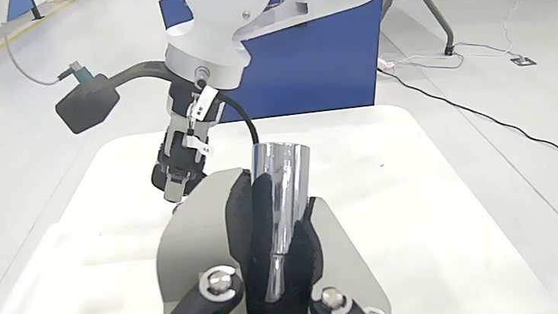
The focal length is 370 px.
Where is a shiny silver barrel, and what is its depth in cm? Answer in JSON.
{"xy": [283, 161], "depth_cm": 12.7}
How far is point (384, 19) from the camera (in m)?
3.152
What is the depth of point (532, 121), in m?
1.764
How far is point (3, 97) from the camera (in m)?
2.598
